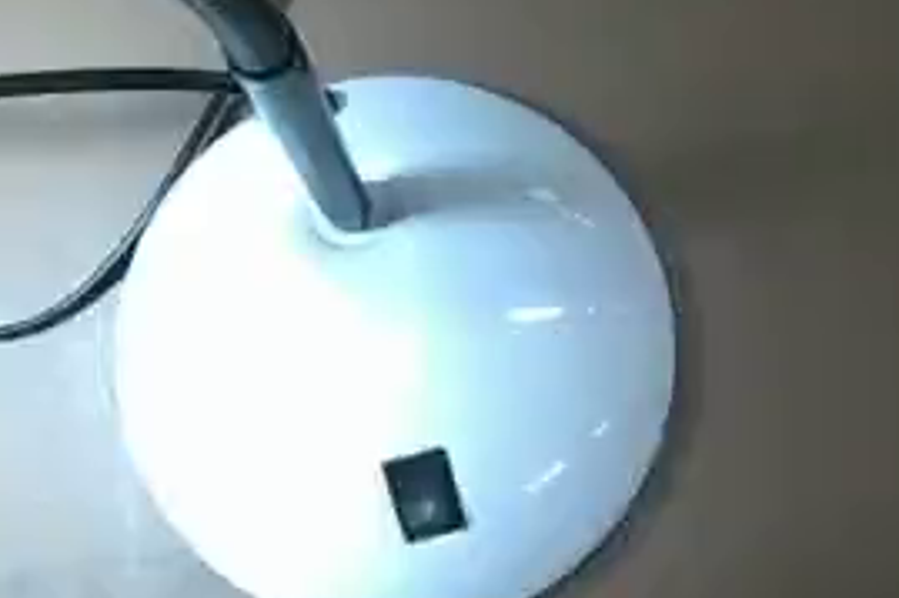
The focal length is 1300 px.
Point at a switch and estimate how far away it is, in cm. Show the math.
Location: (426, 496)
Edge pixels: (413, 456), (436, 537)
Size in pixels = √((436 - 413)² + (537 - 456)²) = 84 px
Actual size ≈ 2.0 cm
Distance from the camera = focal length · actual size / size in pixels = 1300 · 2.0 / 84 = 31.0 cm
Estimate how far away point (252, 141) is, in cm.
32.3
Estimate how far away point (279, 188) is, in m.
0.319
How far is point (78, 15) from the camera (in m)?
0.335
